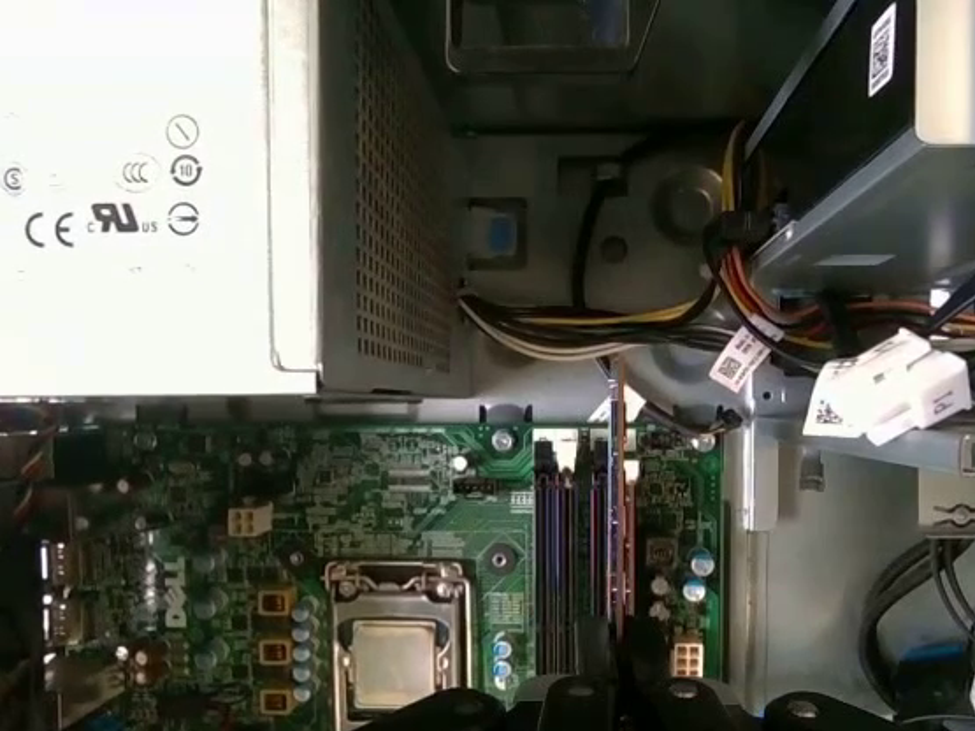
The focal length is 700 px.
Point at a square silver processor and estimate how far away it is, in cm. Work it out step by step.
Position in the image: (392, 651)
Edge pixels: (352, 665), (434, 665)
Size in pixels = 434 - 352 = 82 px
Actual size ≈ 3.0 cm
Distance = focal length · actual size / size in pixels = 700 · 3.0 / 82 = 25.6 cm
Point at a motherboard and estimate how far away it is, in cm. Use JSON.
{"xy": [264, 587], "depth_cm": 25.2}
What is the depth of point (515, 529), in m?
0.255
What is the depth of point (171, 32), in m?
0.107
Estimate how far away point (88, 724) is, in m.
0.248
